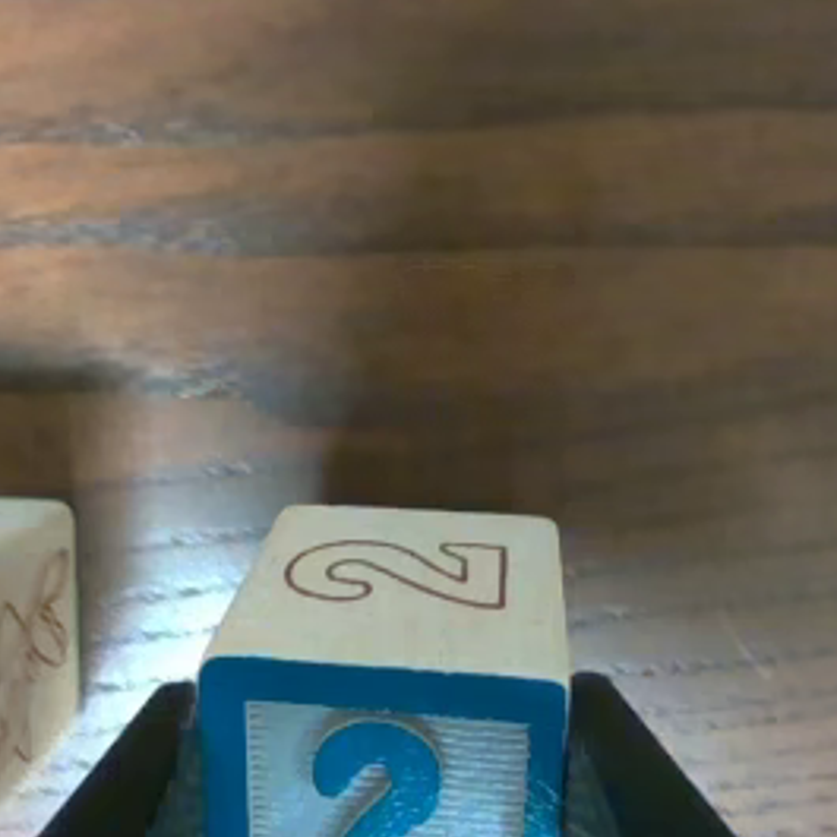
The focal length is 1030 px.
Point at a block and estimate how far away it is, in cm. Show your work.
Location: (383, 683)
Edges: (201, 723), (564, 741)
Span in the image = sqrt((564 - 201)^2 + (741 - 723)^2) = 363 px
Real span: about 2.9 cm
Depth = focal length * real span / span in the image = 1030 * 2.9 / 363 = 8.2 cm
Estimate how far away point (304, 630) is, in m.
0.08
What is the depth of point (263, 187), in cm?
12.0
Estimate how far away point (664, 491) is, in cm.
11.9
